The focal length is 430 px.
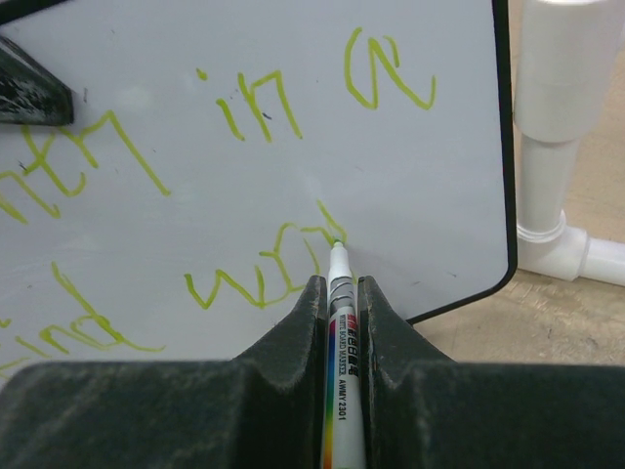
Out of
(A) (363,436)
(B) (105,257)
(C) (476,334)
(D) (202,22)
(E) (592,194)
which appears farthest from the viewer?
(E) (592,194)

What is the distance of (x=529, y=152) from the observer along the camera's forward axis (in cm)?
18.7

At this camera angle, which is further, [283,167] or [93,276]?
[93,276]

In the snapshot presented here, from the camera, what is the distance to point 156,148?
6.49 inches

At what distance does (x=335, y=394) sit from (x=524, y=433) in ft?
0.23

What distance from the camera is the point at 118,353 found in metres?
0.23

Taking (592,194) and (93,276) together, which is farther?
(592,194)

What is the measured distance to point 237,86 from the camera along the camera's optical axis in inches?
6.00

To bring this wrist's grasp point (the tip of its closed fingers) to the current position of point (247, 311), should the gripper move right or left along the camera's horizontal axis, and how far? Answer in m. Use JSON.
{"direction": "left", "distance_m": 0.043}

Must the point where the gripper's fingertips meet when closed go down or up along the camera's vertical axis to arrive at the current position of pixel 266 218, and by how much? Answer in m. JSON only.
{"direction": "up", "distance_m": 0.035}

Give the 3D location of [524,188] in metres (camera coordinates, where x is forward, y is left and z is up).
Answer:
(0.208, -0.109, 0.024)

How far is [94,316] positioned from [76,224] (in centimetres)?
5.6

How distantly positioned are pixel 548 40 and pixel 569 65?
0.51 inches

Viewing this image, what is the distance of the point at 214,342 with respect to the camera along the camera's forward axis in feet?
0.74

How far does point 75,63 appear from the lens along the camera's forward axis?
14.5 cm

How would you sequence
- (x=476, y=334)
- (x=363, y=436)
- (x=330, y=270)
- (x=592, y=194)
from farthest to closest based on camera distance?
(x=592, y=194)
(x=476, y=334)
(x=330, y=270)
(x=363, y=436)

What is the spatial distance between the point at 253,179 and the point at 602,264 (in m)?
0.20

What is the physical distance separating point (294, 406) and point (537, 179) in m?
0.18

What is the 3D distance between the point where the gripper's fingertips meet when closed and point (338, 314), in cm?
2.6

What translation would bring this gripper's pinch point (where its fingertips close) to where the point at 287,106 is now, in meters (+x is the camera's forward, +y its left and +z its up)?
(0.011, 0.020, 0.075)

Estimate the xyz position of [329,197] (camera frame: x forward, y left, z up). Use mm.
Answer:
(185, -8, 16)

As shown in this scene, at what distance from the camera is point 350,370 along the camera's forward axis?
0.330 feet

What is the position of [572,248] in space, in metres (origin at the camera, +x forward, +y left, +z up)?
(0.232, -0.151, -0.008)

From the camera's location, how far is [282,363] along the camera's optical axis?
8.2cm

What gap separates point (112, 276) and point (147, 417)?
7.30 inches

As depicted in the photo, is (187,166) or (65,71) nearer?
(65,71)

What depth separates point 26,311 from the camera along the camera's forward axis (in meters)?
0.21
